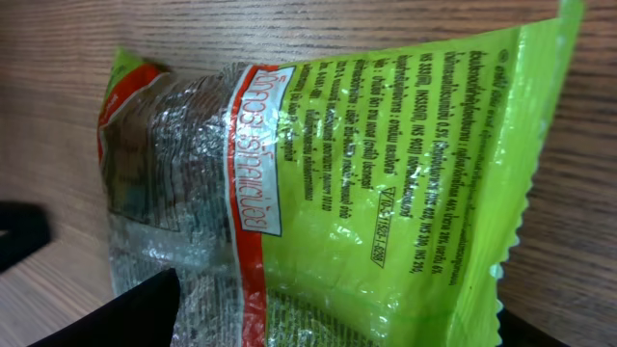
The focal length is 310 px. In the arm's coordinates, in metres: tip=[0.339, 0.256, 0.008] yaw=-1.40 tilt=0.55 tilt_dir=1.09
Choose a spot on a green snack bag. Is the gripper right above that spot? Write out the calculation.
Green snack bag: at (318, 179)
Going straight down, the gripper lands at: (304, 287)
Gap right in the picture ≈ 0.009 m
Gap up in the picture ≈ 0.035 m
Picture right, in the arm's axes = (cos(yaw), sin(yaw)) = (cos(-1.40), sin(-1.40)) = (0.170, -0.985)
Picture up, in the arm's axes = (-sin(yaw), cos(yaw)) = (0.985, 0.170)
Move = gap right · picture right + gap up · picture up = 0.009 · (0.170, -0.985) + 0.035 · (0.985, 0.170) = (0.036, -0.003) m
New position = tip + move = (0.339, 0.256) + (0.036, -0.003) = (0.375, 0.253) m
Length of the move = √(0.036² + (-0.003)²) = 0.036 m
Lined up (within 0.02 m)? 0.036 ≥ 0.02, so no
